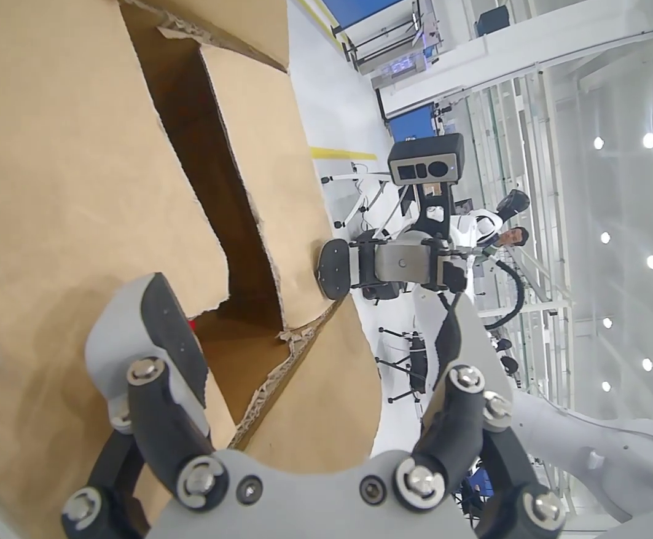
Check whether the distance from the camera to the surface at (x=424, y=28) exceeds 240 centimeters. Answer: Yes.
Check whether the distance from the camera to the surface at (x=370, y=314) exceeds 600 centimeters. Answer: No.
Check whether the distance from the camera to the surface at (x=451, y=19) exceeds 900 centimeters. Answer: No.
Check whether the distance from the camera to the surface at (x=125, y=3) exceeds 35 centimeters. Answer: No.
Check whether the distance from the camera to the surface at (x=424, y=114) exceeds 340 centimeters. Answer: Yes.
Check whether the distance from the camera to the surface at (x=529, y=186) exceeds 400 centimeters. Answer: Yes.
